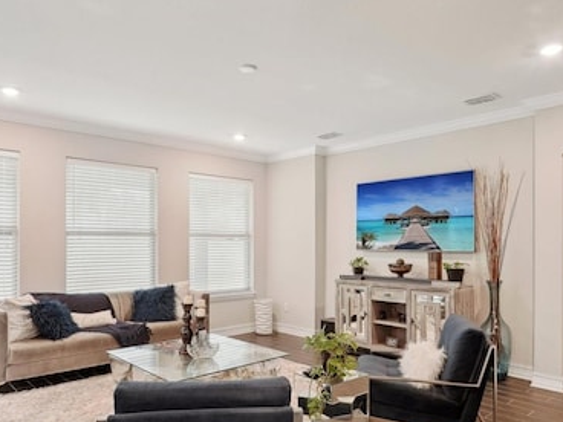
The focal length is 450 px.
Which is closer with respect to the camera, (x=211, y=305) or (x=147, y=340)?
(x=147, y=340)

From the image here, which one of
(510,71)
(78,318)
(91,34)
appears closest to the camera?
(91,34)

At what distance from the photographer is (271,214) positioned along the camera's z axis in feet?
23.6

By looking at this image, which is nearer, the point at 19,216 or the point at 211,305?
the point at 19,216

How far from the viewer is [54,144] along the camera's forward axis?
5095 mm

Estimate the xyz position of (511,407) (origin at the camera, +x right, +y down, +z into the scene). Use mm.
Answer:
(1944, 1675, 3769)

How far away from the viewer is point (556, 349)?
4.32 m

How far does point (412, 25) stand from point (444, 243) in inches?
116

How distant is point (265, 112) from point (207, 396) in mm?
3724

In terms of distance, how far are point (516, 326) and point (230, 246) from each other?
3896 millimetres

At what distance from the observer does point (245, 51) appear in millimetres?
3395

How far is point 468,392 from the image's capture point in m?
2.72

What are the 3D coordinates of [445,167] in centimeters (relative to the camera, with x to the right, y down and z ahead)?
(193, -49, 548)

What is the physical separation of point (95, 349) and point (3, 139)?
2.44 meters

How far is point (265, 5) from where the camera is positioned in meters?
2.78

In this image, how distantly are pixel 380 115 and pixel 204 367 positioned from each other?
332cm

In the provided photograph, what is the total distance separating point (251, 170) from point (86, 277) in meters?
2.98

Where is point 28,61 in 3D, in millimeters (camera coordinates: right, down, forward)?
(-1990, -1157, 3533)

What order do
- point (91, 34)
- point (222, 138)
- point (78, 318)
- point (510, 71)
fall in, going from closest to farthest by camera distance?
point (91, 34)
point (510, 71)
point (78, 318)
point (222, 138)

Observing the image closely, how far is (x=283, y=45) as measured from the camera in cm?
332

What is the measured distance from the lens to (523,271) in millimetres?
4792

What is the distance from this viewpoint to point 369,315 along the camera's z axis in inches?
214
